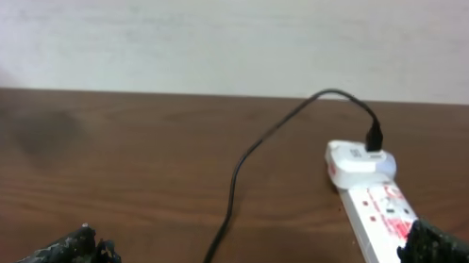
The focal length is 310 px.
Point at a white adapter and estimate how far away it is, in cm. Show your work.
Pixel: (361, 170)
Endpoints: (350, 222), (405, 199)
Span in the image = sqrt((405 - 350)^2 + (222 - 199)^2) = 60 px
Real span ≈ 6.7 cm
Depth = focal length * real span / span in the image = 310 * 6.7 / 60 = 34.6 cm
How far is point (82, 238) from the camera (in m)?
0.086
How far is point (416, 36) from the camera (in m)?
0.558
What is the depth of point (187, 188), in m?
0.379
